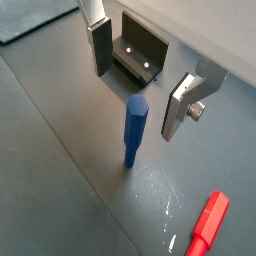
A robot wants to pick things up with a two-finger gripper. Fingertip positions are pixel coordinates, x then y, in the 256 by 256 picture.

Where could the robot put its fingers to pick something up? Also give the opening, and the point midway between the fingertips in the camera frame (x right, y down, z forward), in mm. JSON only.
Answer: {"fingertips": [[115, 122], [153, 132]], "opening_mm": 45, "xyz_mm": [11, 0, 182]}

